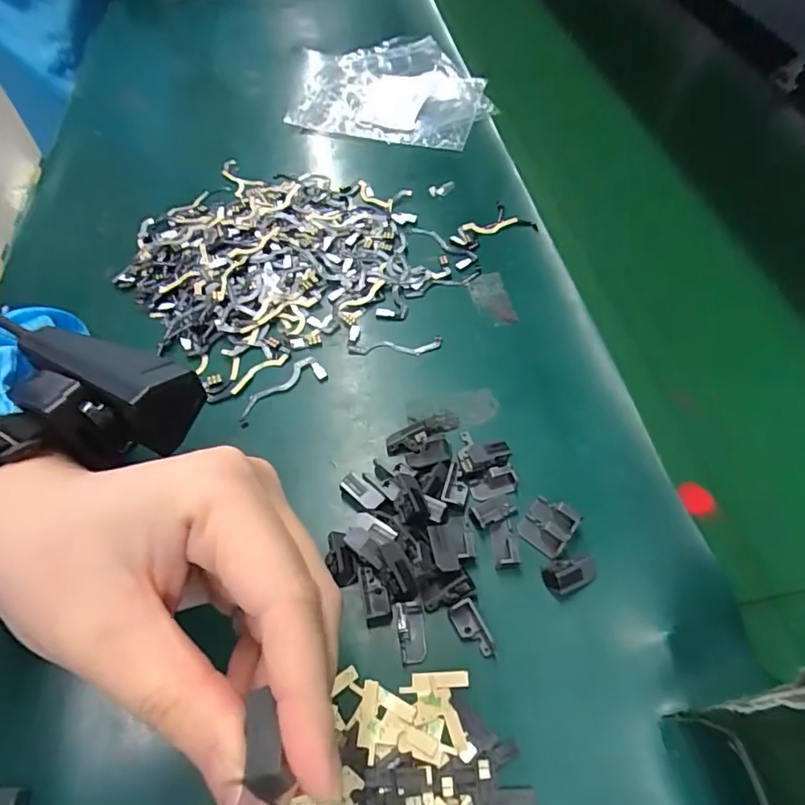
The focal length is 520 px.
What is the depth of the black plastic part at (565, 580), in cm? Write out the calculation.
Endpoints: (541, 574), (596, 574)
True size: about 2.3 cm
Size in the image = 596 - 541 = 55 px
Distance from the camera = focal length * true size / size in the image = 520 * 2.3 / 55 = 21.7 cm
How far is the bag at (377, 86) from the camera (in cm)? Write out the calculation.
Endpoints: (298, 85), (494, 110)
True size: about 17.3 cm
Size in the image = sqrt((494 - 298)^2 + (110 - 85)^2) = 198 px
Distance from the camera = focal length * true size / size in the image = 520 * 17.3 / 198 = 45.4 cm
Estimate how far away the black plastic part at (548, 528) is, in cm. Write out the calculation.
Endpoints: (564, 503), (533, 547)
True size: about 2.4 cm
Size in the image = sqrt((564 - 533)^2 + (547 - 503)^2) = 54 px
Distance from the camera = focal length * true size / size in the image = 520 * 2.4 / 54 = 23.1 cm
